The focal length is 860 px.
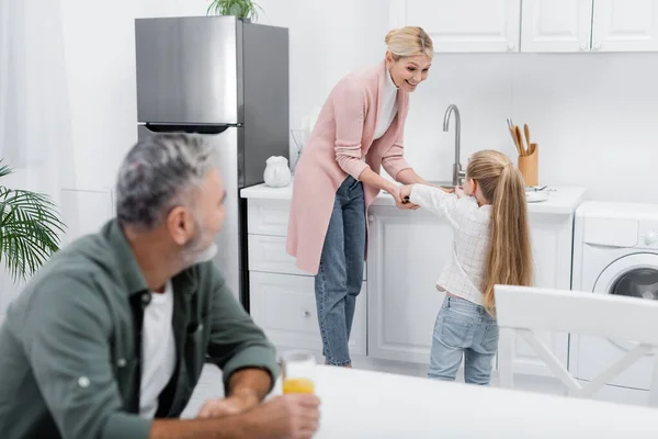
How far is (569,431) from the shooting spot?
4.26 ft

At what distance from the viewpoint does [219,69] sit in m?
3.43

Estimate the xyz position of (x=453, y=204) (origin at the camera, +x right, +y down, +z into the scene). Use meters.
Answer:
(0.38, -0.04, 2.60)

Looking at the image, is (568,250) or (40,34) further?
(40,34)

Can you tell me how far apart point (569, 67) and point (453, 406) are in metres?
2.51

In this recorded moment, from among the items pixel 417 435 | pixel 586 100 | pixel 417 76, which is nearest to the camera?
pixel 417 435

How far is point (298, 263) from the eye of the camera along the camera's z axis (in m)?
3.21

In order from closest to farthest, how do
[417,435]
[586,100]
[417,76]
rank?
[417,435]
[417,76]
[586,100]

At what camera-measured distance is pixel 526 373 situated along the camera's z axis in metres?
3.32

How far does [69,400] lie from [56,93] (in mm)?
2976

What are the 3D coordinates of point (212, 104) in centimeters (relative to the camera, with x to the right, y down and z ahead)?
(-47, -46, 346)

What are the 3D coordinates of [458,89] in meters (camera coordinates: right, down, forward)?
(0.56, -0.56, 3.73)

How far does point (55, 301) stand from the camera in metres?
1.16

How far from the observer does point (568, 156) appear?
363 cm

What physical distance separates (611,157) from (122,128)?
227 centimetres

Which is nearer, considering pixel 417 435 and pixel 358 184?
pixel 417 435

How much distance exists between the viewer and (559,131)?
3.63 meters

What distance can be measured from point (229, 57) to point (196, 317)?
2.19 meters

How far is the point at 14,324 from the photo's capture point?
48.3 inches

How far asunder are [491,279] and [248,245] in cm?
139

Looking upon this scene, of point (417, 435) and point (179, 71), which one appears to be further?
point (179, 71)

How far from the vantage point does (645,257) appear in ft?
10.1

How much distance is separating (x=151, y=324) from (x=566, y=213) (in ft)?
6.96
